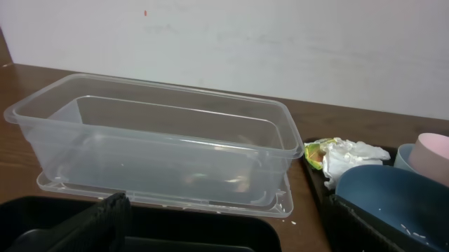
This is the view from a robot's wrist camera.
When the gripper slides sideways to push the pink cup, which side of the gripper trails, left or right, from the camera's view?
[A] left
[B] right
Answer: [A] left
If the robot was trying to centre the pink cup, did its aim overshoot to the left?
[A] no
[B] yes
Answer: [B] yes
